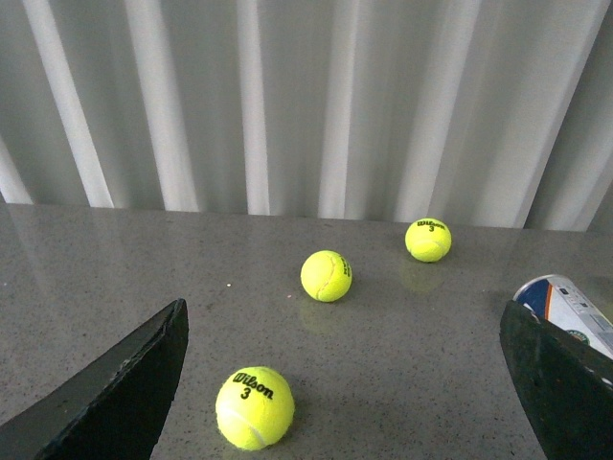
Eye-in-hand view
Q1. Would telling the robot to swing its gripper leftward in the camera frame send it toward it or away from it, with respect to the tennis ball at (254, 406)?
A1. toward it

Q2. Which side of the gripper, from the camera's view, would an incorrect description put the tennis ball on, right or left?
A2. right

